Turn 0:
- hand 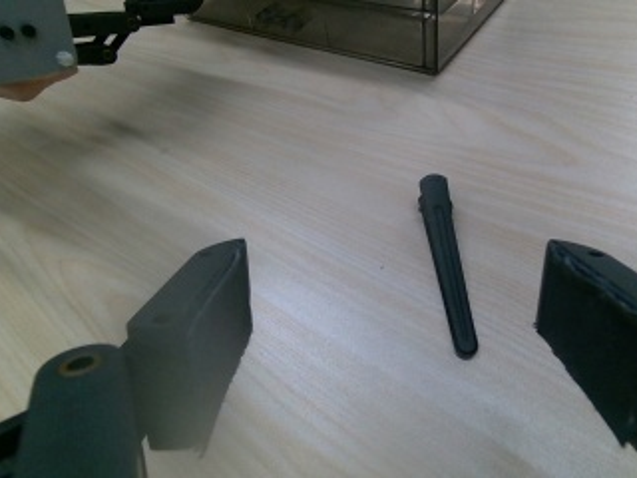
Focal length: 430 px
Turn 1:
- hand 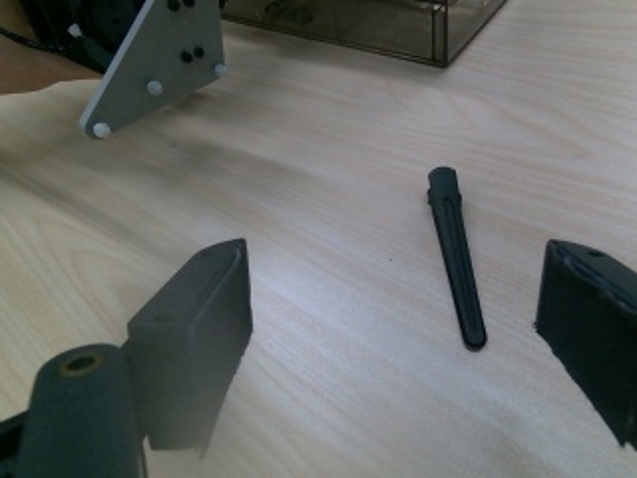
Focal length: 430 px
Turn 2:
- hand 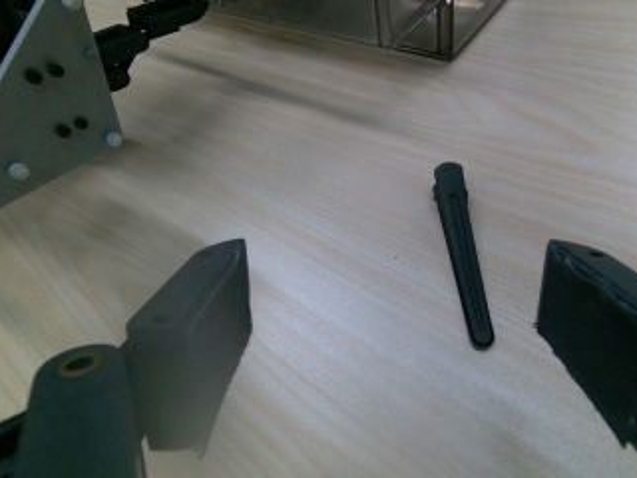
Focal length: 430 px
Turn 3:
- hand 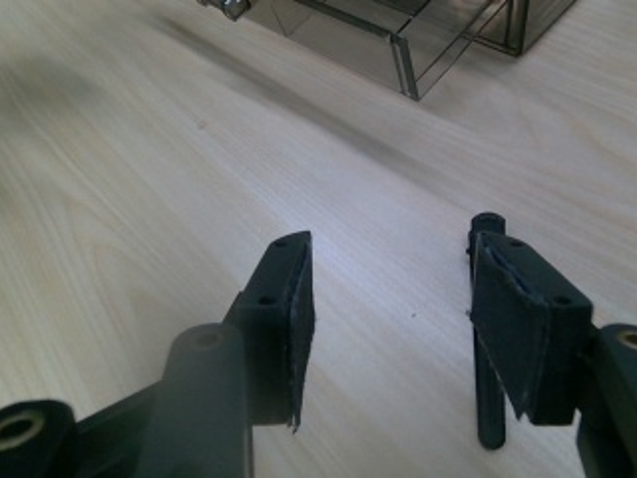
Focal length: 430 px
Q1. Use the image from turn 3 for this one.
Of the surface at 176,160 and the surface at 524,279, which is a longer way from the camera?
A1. The surface at 176,160.

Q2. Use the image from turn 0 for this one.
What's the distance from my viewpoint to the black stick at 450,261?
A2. 16.8 cm.

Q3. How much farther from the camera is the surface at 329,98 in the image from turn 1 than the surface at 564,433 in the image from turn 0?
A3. 12.9 cm.

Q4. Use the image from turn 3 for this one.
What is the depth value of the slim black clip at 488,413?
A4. 13.3 cm.

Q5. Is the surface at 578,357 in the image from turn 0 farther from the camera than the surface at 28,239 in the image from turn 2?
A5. No.

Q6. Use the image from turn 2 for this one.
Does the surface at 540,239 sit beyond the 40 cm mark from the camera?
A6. No.

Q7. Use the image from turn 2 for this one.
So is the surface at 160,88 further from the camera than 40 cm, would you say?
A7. No.

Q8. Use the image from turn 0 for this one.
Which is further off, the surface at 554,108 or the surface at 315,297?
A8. The surface at 554,108.

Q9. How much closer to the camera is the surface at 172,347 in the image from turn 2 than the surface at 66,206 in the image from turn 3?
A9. 17.5 cm.

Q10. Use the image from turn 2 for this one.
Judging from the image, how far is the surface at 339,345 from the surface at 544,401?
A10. 7.1 cm.

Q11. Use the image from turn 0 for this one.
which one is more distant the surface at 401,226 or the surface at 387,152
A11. The surface at 387,152.

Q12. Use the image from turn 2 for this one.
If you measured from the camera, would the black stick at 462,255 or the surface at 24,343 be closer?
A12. The black stick at 462,255.

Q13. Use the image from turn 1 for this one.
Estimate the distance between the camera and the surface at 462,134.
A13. 21.3 cm.

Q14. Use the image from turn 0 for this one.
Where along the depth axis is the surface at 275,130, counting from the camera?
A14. 25.2 cm.

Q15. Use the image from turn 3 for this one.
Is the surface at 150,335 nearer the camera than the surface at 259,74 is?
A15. Yes.

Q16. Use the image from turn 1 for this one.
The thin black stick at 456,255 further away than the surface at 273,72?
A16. No.

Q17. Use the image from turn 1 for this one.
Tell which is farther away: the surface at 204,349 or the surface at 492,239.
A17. The surface at 492,239.

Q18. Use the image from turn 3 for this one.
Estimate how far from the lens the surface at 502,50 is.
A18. 20.3 cm.

